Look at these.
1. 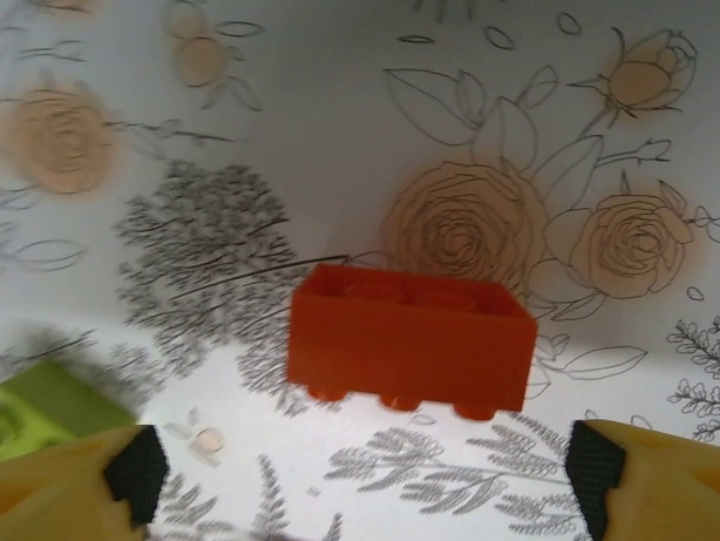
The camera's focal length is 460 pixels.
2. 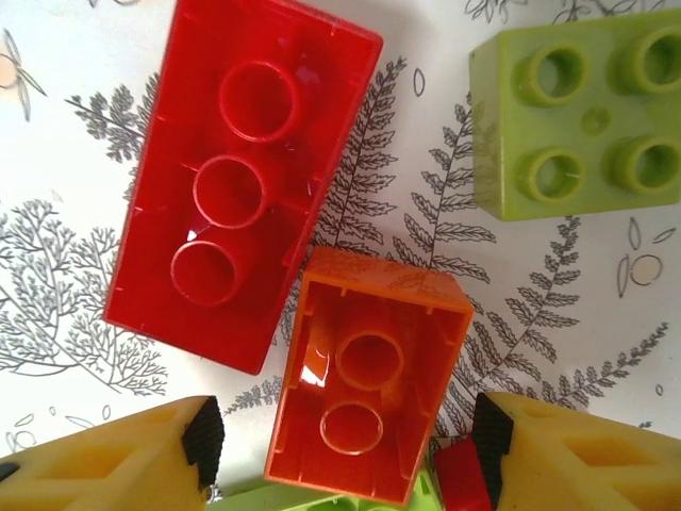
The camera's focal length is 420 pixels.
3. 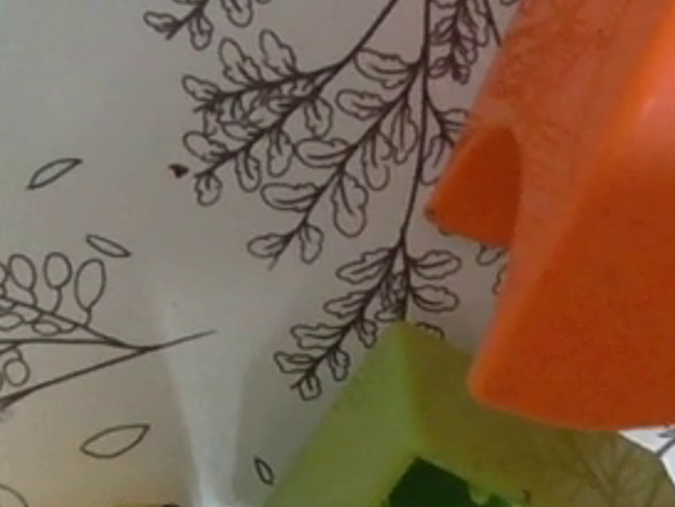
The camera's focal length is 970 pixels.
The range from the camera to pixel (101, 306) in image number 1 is 126 millimetres.
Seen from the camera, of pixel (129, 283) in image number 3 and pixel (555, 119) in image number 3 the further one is pixel (129, 283) in image number 3.
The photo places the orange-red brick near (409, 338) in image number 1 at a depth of 87 millimetres.
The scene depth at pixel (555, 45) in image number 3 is 67 millimetres.
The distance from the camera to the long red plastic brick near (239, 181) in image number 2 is 78 millimetres.
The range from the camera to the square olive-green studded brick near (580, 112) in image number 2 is 68 millimetres.
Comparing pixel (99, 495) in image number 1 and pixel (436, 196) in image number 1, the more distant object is pixel (436, 196) in image number 1.
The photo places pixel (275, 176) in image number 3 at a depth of 86 millimetres.
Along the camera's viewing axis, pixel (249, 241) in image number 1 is 119 millimetres out.
